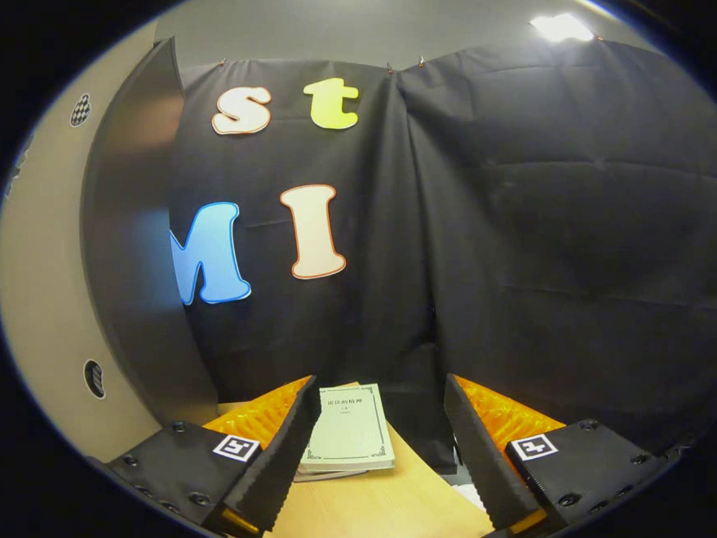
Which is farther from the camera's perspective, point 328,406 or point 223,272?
point 223,272

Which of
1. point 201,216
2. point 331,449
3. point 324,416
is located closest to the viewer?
point 331,449

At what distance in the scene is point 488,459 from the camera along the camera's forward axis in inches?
2.32

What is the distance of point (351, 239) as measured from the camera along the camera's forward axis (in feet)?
2.53

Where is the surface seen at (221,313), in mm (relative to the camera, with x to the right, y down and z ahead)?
(-372, 132, 626)

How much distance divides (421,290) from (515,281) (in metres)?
0.29

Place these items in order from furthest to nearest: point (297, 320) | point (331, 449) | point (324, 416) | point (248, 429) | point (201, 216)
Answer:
point (297, 320), point (201, 216), point (324, 416), point (331, 449), point (248, 429)

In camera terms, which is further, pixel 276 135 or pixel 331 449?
pixel 276 135

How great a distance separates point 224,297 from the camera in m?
0.62

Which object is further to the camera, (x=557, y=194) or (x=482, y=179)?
(x=482, y=179)

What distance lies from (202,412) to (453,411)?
1.598 ft

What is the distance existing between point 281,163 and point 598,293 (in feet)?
2.96

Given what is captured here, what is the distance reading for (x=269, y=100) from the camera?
24.88 inches

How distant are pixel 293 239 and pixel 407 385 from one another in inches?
25.20

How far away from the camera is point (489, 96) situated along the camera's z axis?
0.53m

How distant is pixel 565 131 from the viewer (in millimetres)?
388

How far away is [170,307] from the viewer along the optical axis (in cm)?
38.3

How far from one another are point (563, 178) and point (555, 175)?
2.3cm

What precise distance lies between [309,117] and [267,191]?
32.4 cm

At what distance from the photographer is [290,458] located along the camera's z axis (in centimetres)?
7.9

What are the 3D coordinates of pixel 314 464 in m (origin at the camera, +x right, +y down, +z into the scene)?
(-0.087, 0.377, 0.323)

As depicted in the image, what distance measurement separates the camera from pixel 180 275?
556 mm

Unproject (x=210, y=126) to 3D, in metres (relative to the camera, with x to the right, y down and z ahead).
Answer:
(-0.436, -0.456, 0.548)
